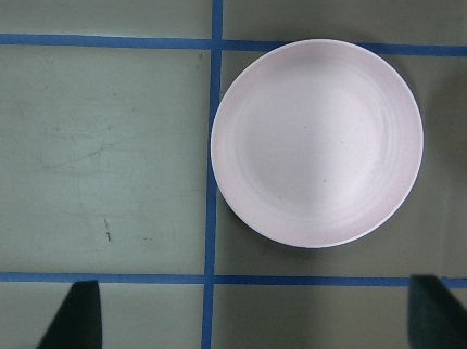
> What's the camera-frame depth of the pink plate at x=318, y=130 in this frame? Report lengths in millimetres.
roughly 493 mm
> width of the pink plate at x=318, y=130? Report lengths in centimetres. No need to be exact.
roughly 20 cm
